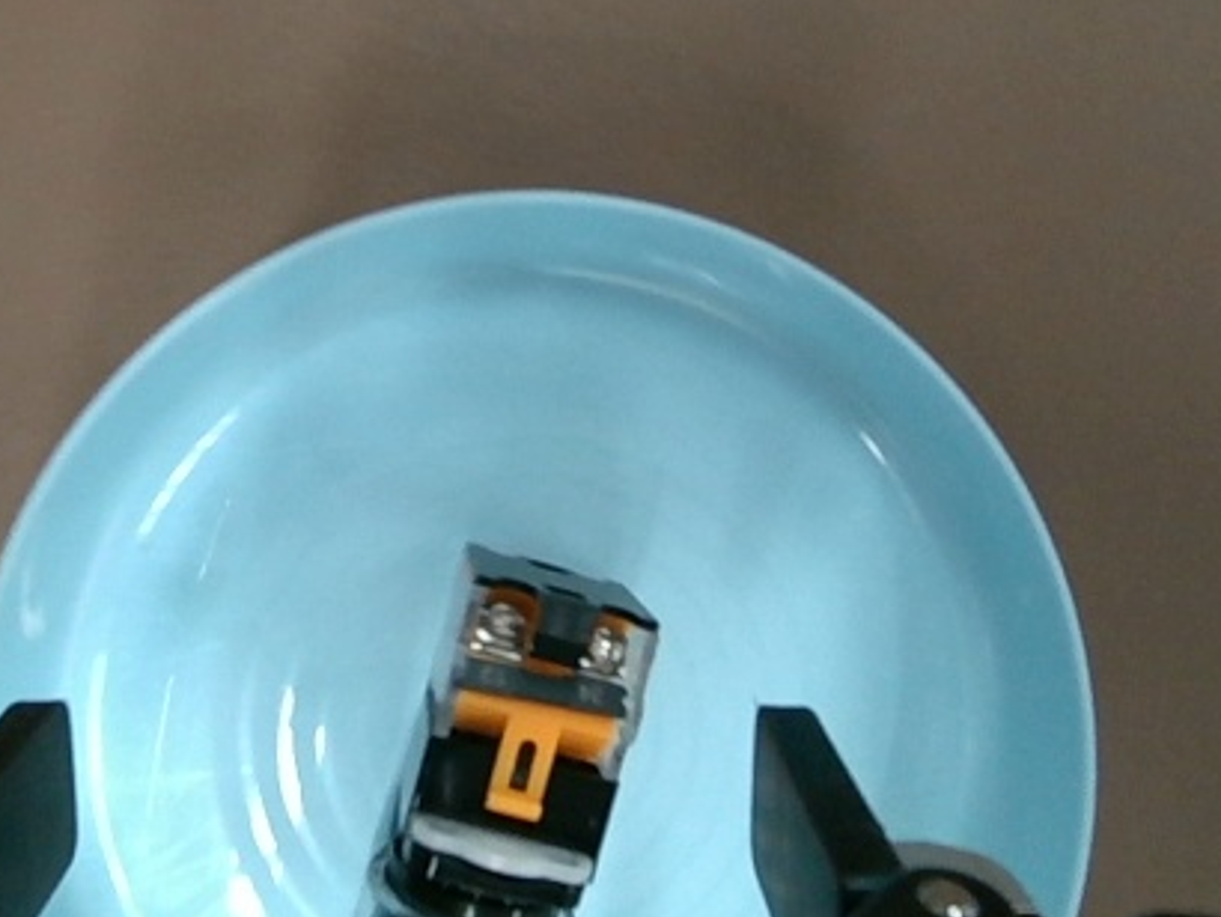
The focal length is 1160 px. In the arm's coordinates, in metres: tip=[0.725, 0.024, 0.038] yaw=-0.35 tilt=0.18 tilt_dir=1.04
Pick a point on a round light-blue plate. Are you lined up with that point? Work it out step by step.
Round light-blue plate: at (838, 498)
Going straight down, the gripper lands at: (417, 759)
Gap right in the picture ≈ 0.073 m
Gap up in the picture ≈ 0.035 m
Picture right, in the arm's axes = (cos(yaw), sin(yaw)) = (cos(-0.35), sin(-0.35)) = (0.939, -0.343)
Picture up, in the arm's axes = (-sin(yaw), cos(yaw)) = (0.343, 0.939)
Move = gap right * picture right + gap up * picture up = 0.073 * (0.939, -0.343) + 0.035 * (0.343, 0.939) = (0.081, 0.008) m
Goal = tip + move = (0.725, 0.024) + (0.081, 0.008) = (0.806, 0.032) m
Length of the move = sqrt(0.081^2 + 0.008^2) = 0.081 m
Lined up (within 0.02 m)? 0.081 >= 0.02, so no
